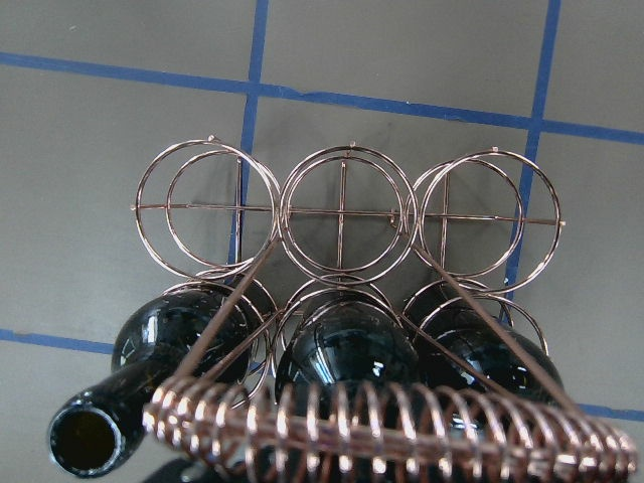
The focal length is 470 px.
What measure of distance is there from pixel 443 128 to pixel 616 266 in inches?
7.52

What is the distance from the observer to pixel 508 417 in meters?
0.11

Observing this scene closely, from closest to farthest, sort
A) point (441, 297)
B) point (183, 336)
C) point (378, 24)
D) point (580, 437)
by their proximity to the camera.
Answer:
1. point (580, 437)
2. point (183, 336)
3. point (441, 297)
4. point (378, 24)

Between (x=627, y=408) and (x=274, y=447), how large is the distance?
0.43 meters

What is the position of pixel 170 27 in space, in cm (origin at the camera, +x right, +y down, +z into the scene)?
(-13.0, -17.4, 38.3)

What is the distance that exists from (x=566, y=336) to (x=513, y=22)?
0.27 metres

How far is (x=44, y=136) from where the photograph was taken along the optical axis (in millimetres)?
395

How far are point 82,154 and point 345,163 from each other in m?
0.23

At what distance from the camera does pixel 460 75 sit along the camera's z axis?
38.3cm

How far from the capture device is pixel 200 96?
389 mm

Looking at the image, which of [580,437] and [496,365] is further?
[496,365]

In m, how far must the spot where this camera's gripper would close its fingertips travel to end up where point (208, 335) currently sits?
0.07

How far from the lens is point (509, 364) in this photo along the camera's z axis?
0.790 ft

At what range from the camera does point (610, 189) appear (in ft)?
1.28

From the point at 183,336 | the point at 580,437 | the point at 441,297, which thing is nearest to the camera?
the point at 580,437

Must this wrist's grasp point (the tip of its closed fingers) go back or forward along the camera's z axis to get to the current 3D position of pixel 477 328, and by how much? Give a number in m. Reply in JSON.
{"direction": "forward", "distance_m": 0.123}

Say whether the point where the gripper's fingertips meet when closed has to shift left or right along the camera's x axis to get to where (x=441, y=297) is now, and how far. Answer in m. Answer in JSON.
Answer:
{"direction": "right", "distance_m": 0.075}

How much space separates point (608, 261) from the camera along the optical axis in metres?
0.40

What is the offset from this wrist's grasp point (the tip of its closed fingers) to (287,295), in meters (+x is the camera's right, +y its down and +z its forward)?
(-0.046, -0.011, 0.245)

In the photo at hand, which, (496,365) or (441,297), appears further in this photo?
(441,297)

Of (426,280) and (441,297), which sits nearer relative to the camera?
(441,297)

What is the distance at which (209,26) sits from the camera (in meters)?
0.38

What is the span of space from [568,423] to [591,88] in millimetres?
358

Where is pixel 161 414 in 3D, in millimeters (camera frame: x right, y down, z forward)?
(-37, 39, 102)

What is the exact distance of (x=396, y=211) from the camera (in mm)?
392

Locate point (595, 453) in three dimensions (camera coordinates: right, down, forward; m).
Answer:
(0.059, 0.048, 0.102)

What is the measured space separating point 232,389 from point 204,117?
326 millimetres
